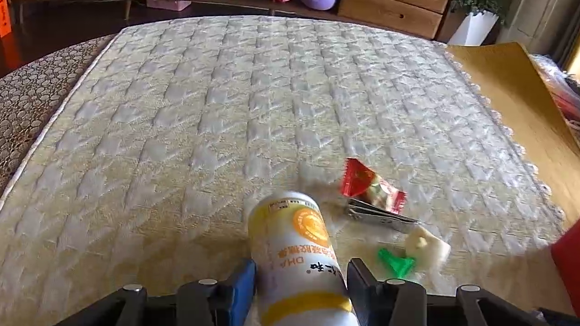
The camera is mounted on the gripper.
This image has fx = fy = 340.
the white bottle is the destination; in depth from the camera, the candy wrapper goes closer
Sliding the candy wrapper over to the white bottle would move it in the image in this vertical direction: down.
